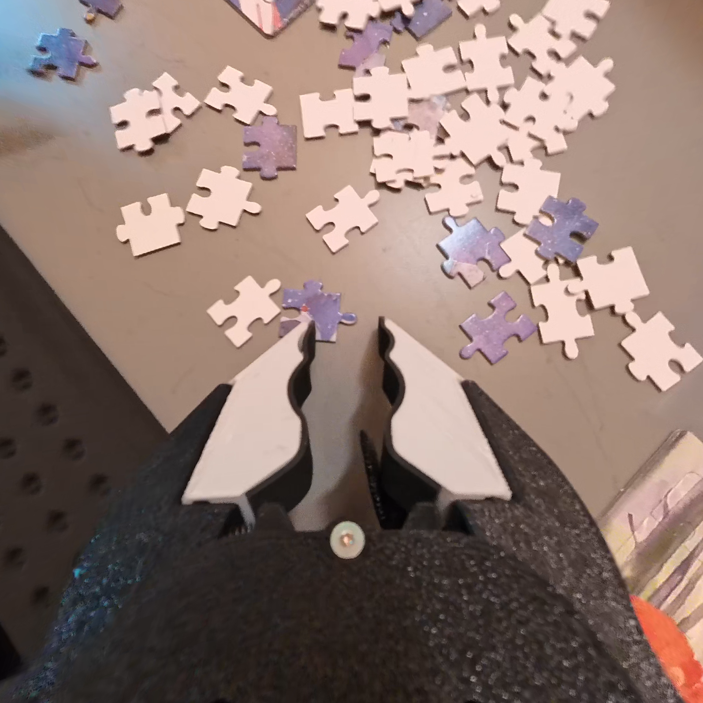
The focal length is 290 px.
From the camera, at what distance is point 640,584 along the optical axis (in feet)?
0.465

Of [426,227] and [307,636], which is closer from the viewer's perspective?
[307,636]

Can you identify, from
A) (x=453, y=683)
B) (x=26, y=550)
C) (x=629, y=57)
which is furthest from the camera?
(x=629, y=57)

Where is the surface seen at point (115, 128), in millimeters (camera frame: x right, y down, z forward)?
(-141, -133, 176)

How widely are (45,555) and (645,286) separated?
0.321m

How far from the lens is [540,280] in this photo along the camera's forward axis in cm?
16.2

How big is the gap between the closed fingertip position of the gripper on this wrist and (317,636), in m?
0.124

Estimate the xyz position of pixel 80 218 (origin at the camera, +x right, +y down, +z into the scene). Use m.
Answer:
(-0.157, -0.077, 0.170)

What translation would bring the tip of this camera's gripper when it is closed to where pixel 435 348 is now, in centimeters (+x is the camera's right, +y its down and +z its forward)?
(4.6, 1.3, 0.6)

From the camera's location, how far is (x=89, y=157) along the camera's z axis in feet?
0.572

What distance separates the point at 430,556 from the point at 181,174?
0.710 ft

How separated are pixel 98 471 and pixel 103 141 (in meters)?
0.187

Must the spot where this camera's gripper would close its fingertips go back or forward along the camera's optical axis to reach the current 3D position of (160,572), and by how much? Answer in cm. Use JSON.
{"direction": "back", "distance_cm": 10.2}

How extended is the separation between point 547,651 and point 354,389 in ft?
0.399

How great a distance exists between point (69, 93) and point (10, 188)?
0.068 m

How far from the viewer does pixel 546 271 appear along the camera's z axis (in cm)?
16.1

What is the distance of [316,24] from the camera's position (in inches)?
7.15

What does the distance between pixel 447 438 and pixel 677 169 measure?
221 mm

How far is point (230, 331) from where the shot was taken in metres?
0.160

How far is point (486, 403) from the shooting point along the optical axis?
0.086m

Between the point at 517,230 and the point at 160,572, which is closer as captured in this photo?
the point at 160,572

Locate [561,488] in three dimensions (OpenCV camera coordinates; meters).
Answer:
(0.045, 0.030, 0.064)

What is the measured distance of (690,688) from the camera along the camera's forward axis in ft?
0.446

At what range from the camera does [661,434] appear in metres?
0.151

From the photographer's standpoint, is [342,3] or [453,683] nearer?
[453,683]

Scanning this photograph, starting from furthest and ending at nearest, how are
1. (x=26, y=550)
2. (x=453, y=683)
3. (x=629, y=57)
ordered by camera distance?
1. (x=629, y=57)
2. (x=26, y=550)
3. (x=453, y=683)

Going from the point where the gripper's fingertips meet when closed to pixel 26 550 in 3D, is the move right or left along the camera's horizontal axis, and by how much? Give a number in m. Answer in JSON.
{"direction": "left", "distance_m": 0.144}
